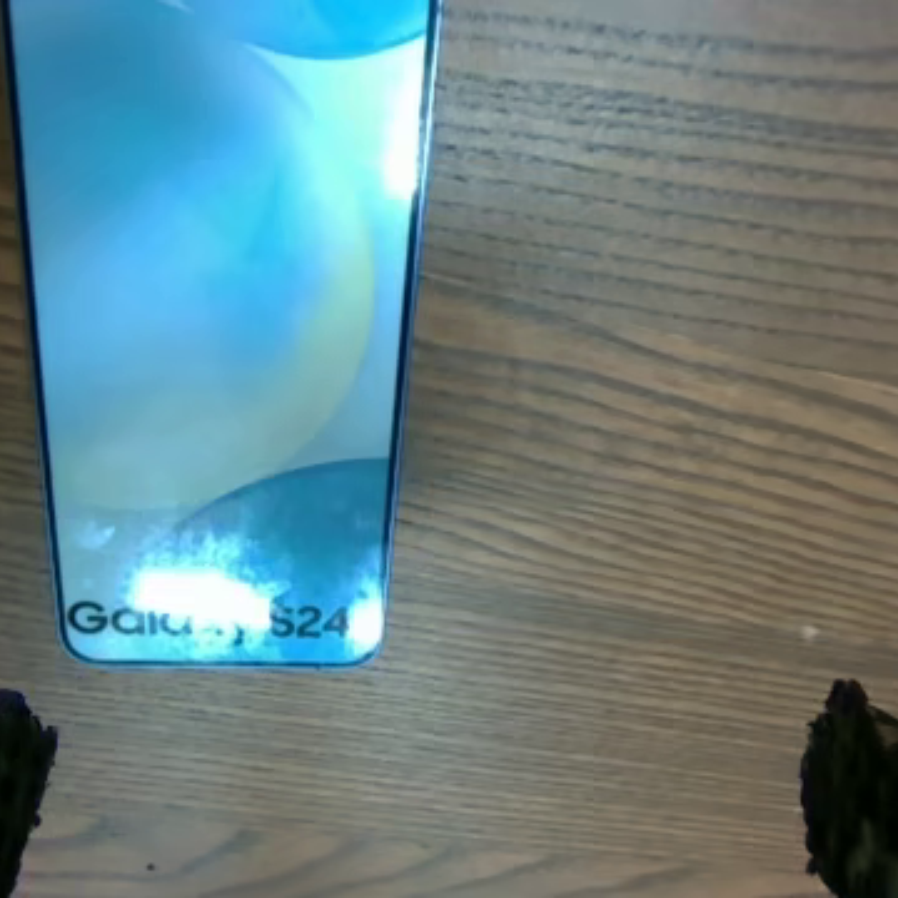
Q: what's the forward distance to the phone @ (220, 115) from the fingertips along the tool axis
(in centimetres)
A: 8.7 centimetres
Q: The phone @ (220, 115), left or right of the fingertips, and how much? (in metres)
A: left by 0.038 metres
